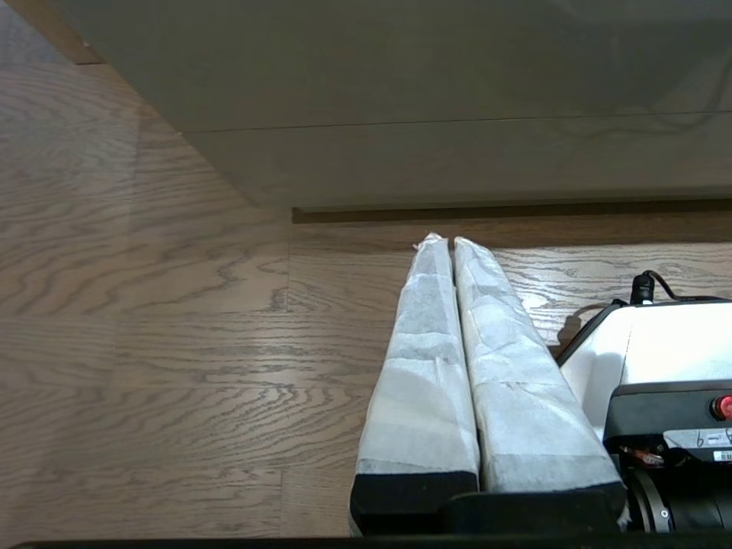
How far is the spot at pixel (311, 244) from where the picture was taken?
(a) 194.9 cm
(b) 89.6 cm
b
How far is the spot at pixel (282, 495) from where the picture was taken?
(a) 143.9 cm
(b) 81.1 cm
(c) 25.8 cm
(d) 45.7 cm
b
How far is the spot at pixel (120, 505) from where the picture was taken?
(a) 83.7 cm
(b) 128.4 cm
a
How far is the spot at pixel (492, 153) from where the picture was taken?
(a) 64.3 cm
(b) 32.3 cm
a
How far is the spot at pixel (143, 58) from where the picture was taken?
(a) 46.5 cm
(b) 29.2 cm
a
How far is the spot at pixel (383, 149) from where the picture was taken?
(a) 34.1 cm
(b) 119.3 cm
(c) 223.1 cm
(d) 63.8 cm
d
